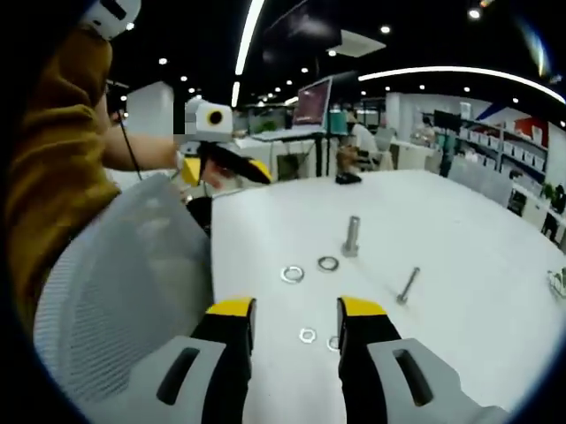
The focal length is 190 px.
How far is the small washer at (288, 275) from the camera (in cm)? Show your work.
True span ~ 3.4 cm
Opposite edges: (280, 275), (303, 275)
Span in pixels = 303 - 280 = 23 px
Depth = focal length * true span / span in pixels = 190 * 3.4 / 23 = 28.1 cm
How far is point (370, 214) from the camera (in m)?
0.43
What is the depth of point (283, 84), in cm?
389.2
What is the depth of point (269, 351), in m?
0.16
